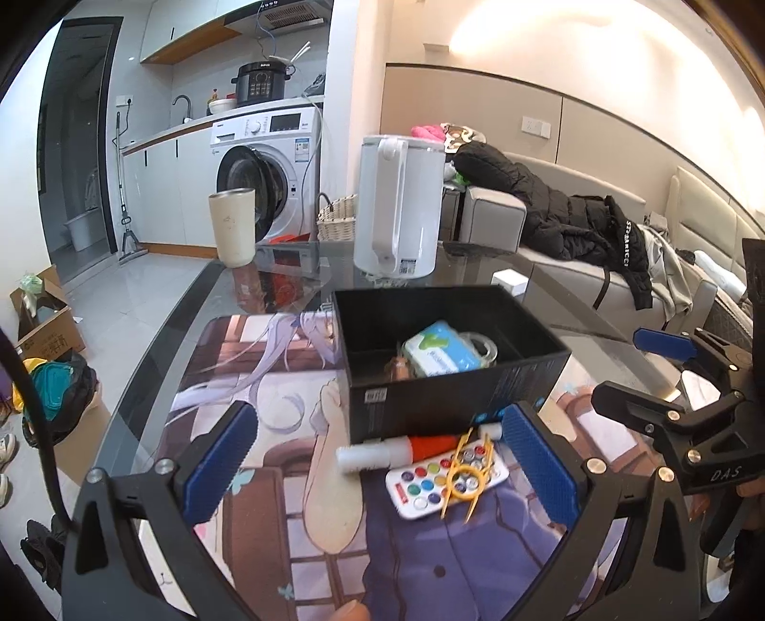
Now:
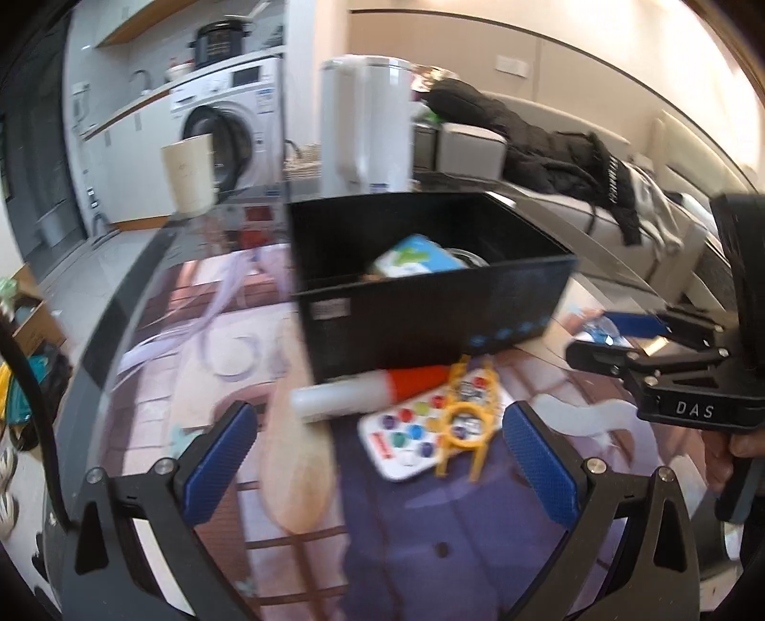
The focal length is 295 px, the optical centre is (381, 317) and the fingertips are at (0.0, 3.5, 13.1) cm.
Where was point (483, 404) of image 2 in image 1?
[480, 467]
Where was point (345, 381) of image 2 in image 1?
[376, 444]
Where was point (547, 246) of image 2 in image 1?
[548, 343]
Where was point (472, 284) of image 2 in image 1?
[482, 379]
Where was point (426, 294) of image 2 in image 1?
[446, 386]
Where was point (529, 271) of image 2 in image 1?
[530, 366]
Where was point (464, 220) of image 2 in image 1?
[481, 310]
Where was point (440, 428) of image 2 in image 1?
[445, 483]
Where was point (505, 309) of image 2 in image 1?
[507, 395]
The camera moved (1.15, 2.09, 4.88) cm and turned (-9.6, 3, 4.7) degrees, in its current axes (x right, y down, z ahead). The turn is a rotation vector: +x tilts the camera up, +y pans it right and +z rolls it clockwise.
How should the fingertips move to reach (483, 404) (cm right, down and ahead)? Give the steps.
In image 1: (480, 467)
Lens distortion: too large to triangulate
Depth ~ 15.1 cm
Right of the camera ~ 5.6 cm
Down from the camera ~ 4.8 cm
Offset = (right, down, depth) - fingertips = (5.6, 4.8, 15.1) - (0.0, 3.5, 13.1) = (5.6, 1.3, 2.0) cm
If I closed now, would that point be between the fingertips? no
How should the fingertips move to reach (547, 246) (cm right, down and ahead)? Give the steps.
In image 1: (548, 343)
Lens distortion: too large to triangulate
Depth ~ 18.1 cm
Right of the camera ~ 11.8 cm
Down from the camera ~ -5.1 cm
Offset = (right, down, depth) - fingertips = (11.8, -5.1, 18.1) - (0.0, 3.5, 13.1) = (11.8, -8.6, 5.0) cm
If I closed now, would that point be between the fingertips? no
